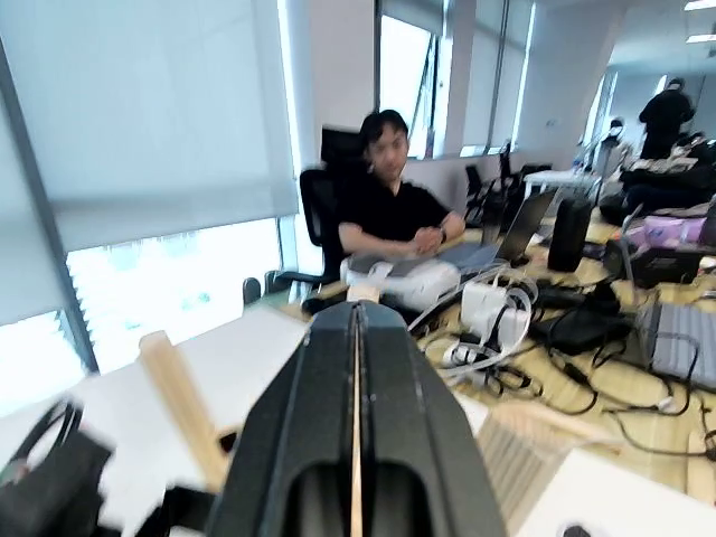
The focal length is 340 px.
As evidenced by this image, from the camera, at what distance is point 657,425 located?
0.461 m

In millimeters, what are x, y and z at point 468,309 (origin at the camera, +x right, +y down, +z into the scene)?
(218, 43, 669)

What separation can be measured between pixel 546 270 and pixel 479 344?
58.3 cm

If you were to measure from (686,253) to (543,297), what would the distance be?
45.2 centimetres

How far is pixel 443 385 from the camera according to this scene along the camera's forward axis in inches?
2.60

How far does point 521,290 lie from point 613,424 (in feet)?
0.854

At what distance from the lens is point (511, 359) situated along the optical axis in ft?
2.032

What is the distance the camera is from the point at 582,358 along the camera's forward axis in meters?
0.614

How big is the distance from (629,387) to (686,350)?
0.174 meters

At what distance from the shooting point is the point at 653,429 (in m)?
0.455

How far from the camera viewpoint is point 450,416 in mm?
62

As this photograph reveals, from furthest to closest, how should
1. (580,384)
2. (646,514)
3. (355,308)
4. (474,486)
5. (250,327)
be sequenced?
1. (250,327)
2. (580,384)
3. (646,514)
4. (355,308)
5. (474,486)

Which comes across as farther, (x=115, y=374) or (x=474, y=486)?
(x=115, y=374)

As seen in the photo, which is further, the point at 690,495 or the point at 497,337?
the point at 497,337

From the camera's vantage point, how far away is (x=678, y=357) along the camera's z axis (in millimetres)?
581

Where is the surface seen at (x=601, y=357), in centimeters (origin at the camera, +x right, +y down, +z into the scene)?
(44.1, 12.6, 61.5)

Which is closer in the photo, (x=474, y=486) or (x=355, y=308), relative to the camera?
(x=474, y=486)

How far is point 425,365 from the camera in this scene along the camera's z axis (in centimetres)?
6.9

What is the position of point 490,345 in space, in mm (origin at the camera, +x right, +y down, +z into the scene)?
(232, 100, 592)

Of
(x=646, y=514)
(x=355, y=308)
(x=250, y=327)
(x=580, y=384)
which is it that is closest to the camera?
(x=355, y=308)

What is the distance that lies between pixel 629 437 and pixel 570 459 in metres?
0.104

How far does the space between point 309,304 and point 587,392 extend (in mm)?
582

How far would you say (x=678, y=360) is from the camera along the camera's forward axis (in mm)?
574
